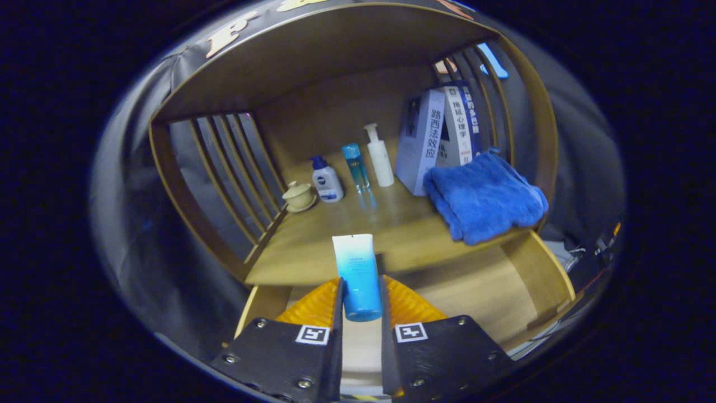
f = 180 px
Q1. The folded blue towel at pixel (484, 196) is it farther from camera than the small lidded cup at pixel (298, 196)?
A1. no

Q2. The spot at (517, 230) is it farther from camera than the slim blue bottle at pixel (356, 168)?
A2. no

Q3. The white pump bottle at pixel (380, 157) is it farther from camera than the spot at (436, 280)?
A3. yes

